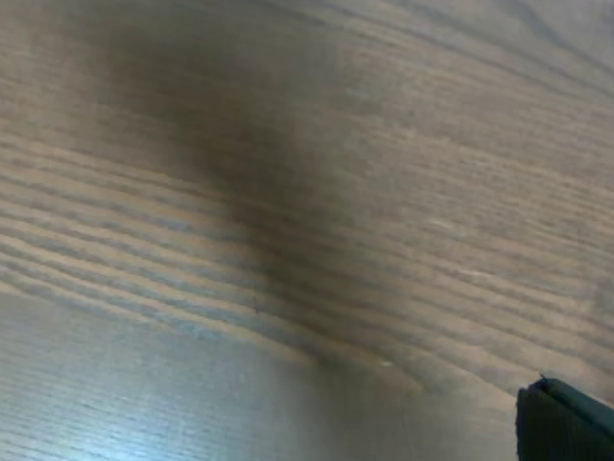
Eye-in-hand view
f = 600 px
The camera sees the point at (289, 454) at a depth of 316 mm.
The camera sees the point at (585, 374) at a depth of 363 mm.
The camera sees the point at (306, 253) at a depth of 332 mm.
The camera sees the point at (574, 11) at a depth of 394 mm.
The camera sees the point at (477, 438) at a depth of 342 mm.
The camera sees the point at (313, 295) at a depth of 330 mm.
